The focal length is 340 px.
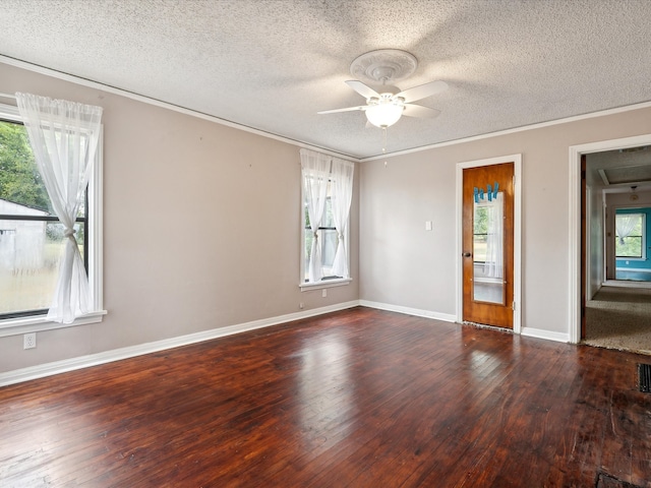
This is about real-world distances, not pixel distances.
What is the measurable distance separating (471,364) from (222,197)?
3.37 metres

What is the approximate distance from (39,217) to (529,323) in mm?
5521

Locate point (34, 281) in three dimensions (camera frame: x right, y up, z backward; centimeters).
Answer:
(-259, -33, -301)

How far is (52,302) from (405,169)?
489cm

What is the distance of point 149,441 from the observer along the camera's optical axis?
80.6 inches

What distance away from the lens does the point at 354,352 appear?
3.70 metres

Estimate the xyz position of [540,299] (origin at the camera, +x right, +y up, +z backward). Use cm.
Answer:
(274, -71, -431)

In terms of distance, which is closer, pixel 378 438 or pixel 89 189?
pixel 378 438

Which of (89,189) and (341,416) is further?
(89,189)

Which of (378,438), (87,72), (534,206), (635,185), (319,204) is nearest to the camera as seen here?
(378,438)

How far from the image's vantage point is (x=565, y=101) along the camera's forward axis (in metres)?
3.60

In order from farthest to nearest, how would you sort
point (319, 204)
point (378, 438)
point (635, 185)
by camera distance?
1. point (635, 185)
2. point (319, 204)
3. point (378, 438)

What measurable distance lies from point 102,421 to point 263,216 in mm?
2969

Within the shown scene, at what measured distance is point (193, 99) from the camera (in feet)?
11.8

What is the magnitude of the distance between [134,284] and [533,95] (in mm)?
4517

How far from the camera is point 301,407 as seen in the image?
248cm

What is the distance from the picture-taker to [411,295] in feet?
18.2

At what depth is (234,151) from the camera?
171 inches

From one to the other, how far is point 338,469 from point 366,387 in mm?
1043

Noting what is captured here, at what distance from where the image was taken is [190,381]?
9.54 ft

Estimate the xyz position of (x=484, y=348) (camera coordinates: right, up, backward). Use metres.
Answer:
(1.81, -1.18, -3.85)

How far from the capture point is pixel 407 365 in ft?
10.9

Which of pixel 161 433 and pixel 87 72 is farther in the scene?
pixel 87 72
